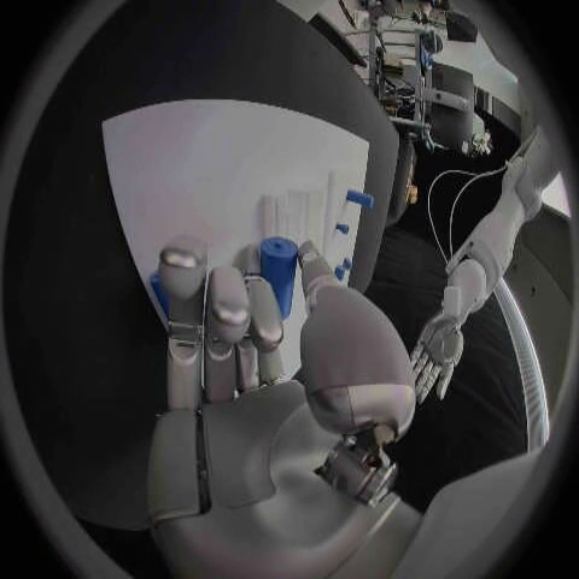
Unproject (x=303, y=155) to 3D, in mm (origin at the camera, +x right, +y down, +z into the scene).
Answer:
(19, -112, 146)

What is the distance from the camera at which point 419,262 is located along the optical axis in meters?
1.68

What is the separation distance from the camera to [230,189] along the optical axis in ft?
0.36

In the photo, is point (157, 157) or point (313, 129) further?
point (313, 129)

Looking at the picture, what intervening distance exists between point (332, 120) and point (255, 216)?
0.16m

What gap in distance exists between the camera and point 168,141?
0.216 ft

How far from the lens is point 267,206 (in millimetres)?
136

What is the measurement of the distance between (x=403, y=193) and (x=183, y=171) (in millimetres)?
1701

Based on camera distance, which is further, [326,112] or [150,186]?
[326,112]

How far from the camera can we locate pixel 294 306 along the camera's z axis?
241 mm

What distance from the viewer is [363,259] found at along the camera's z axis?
1.648ft

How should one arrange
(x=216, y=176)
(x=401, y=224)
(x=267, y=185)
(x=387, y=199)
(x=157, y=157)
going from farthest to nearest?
1. (x=401, y=224)
2. (x=387, y=199)
3. (x=267, y=185)
4. (x=216, y=176)
5. (x=157, y=157)

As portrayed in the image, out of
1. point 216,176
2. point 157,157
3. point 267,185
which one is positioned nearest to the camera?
point 157,157

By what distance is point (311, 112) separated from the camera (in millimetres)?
138

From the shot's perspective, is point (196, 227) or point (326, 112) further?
point (326, 112)

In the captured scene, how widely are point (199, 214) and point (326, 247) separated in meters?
0.19

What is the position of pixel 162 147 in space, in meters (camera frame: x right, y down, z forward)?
(-0.072, -0.067, 0.065)

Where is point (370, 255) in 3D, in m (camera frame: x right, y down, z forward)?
(0.336, -0.107, 0.576)

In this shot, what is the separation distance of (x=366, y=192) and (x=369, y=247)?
0.772 feet

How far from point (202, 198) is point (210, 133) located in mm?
37

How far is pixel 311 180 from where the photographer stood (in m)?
0.17

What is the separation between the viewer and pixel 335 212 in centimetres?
22.8

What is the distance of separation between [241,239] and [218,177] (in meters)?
0.05
